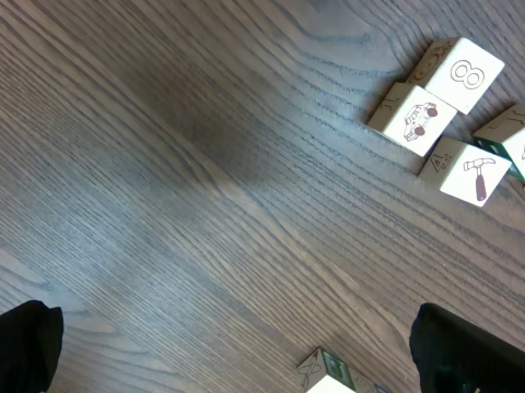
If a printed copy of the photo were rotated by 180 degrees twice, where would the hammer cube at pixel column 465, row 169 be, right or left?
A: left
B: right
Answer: B
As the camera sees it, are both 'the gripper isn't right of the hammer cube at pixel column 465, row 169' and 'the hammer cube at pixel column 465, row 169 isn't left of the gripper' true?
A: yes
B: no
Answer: A
